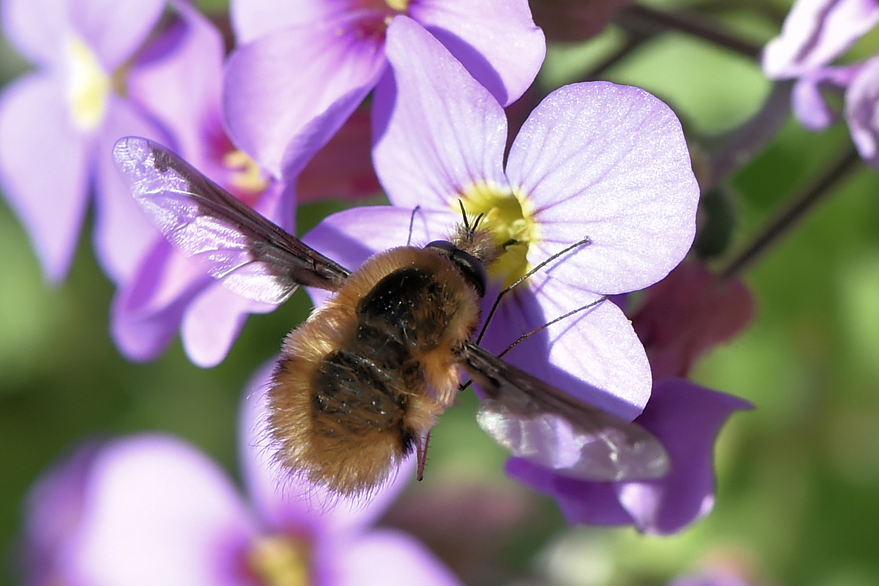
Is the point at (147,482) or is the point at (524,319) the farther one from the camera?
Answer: The point at (147,482) is further away.
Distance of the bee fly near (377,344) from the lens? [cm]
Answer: It's 6.4 cm away.
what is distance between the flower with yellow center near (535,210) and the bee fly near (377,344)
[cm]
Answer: Close to 0.8 cm.
